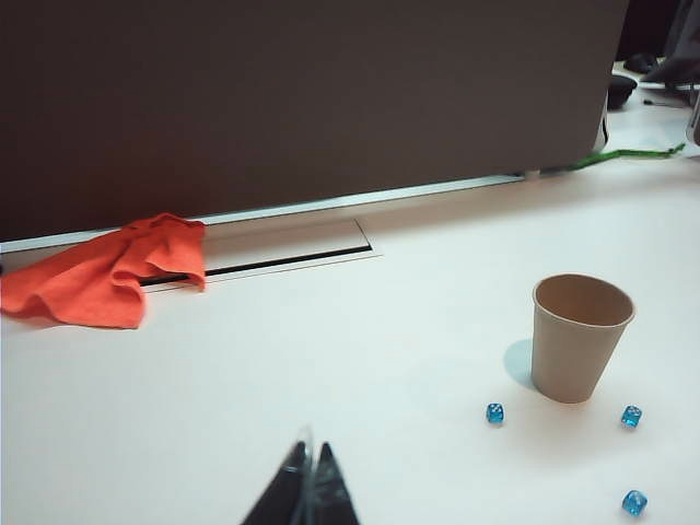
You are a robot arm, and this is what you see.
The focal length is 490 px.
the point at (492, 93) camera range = 27.8 in
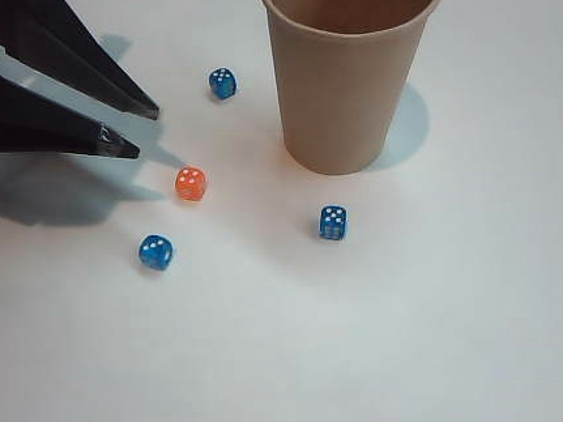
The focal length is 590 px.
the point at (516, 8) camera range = 14.7 in
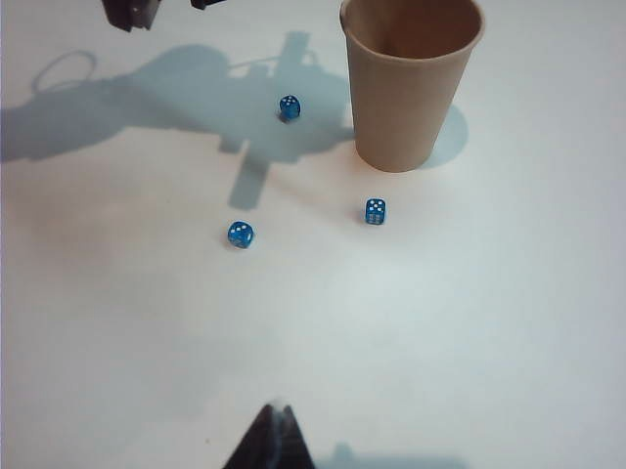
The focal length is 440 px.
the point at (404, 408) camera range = 8.4 in
